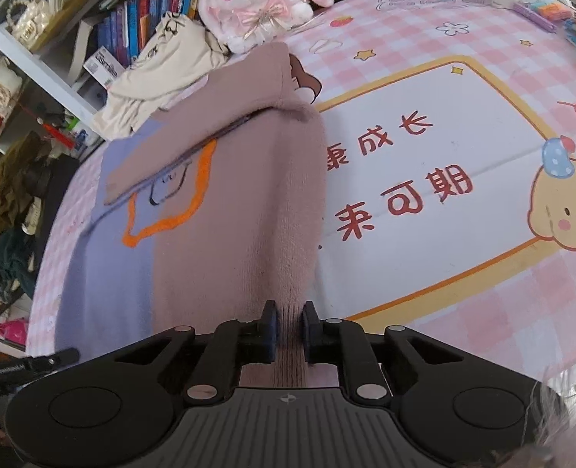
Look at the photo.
As the crow flies, the cream garment at pixel (160, 78) to the plush bunny at pixel (249, 12) is 216 millimetres.
Of the cream garment at pixel (160, 78) and the plush bunny at pixel (249, 12), the shallower in depth is the plush bunny.
The range from the camera to pixel (357, 311) is 159 millimetres.
From where the picture was taken, pixel (467, 46) is about 215 millimetres away.
The camera depth at pixel (145, 140) is 371 millimetres.
From the viewpoint of this photo, pixel (205, 314) is 181 millimetres away.
Looking through the camera, pixel (90, 290) is about 293 millimetres away.
Comparing pixel (344, 89) and pixel (394, 207), the smaller distance from the camera belongs to pixel (394, 207).
